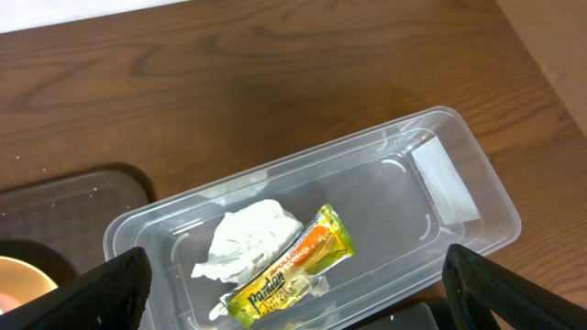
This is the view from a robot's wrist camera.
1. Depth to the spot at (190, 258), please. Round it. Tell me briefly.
Roughly 30 cm.
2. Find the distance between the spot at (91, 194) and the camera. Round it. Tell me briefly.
Approximately 32 cm.
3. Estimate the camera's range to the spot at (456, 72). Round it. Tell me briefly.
About 42 cm from the camera.
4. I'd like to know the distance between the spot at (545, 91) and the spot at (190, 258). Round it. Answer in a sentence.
The distance is about 53 cm.
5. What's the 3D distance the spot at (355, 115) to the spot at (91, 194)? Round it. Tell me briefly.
About 32 cm.
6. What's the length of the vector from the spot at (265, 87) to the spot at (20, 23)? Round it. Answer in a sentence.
I get 31 cm.
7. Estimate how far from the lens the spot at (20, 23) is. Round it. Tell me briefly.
About 36 cm.
